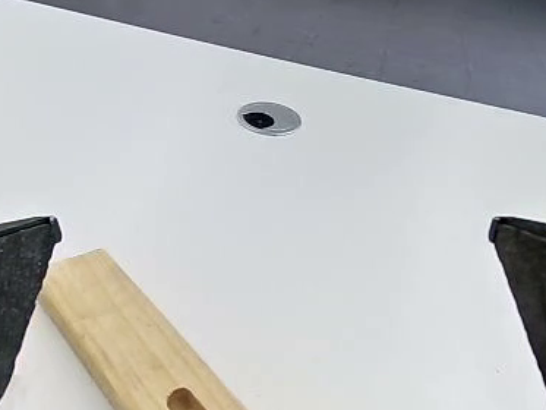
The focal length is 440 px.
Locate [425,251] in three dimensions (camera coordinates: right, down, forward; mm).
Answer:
(99, 30, 288)

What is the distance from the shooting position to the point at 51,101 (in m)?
0.38

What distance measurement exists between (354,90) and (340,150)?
0.12 metres

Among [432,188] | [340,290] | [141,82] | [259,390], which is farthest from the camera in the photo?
[141,82]

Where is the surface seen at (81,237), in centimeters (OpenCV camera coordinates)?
(-11.3, 1.9, 26.5)

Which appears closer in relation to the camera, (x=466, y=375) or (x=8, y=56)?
(x=466, y=375)

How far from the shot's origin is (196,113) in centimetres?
39.1

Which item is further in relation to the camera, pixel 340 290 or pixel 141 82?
pixel 141 82

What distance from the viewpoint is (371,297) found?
9.97 inches

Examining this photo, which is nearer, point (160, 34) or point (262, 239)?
point (262, 239)

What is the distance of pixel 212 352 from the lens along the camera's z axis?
0.22 metres

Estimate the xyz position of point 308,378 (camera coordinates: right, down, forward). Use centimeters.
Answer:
(1.7, 8.3, 21.2)

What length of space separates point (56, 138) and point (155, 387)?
234mm

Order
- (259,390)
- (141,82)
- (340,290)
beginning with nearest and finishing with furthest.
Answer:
(259,390) < (340,290) < (141,82)

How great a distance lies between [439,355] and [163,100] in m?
0.31

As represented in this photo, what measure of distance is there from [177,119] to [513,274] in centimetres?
33.3

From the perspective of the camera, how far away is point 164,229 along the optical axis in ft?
0.91

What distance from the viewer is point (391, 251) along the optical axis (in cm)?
28.5

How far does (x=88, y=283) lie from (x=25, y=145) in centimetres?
16.8

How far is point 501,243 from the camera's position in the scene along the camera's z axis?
0.09 metres

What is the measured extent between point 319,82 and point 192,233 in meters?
0.26

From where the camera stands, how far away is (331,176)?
34.1cm

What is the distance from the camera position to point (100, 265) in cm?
22.4
